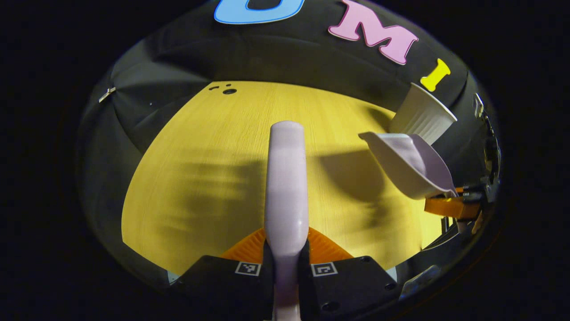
Operator: Any idea how far the yellow table located at <201, 147> is from the surface at <279, 127>? Report lengths in centimetres. Just the number.
Robot: 20.5
Operator: Is the yellow table located at <201, 147> nearer than 20cm to the camera or not? Reply YES or NO.
Robot: NO
Operator: I'm trying to tell which is farther from the camera, the broom located at <287, 187> or the surface at <283, 104>.
Robot: surface at <283, 104>
Operator: Quick check: how far is the broom located at <287, 187> from the surface at <337, 255>? Report lengths in centimetres. Just the number.
Robot: 7.6
Operator: Who is nearer to the camera, the surface at <286, 118> or the surface at <217, 253>?
Robot: surface at <217, 253>
Operator: When you look at this picture and think about how far things are from the camera, which would you say is nearer, the surface at <279, 127> or the surface at <280, 195>?
Robot: surface at <280, 195>
Operator: The surface at <337, 255> — depth? Report lengths in centimetres. Just the number.
Robot: 7.8
Operator: How far away from the viewer does the surface at <218, 190> sit? Report lengths in centimetres. Just the number.
Robot: 21.3
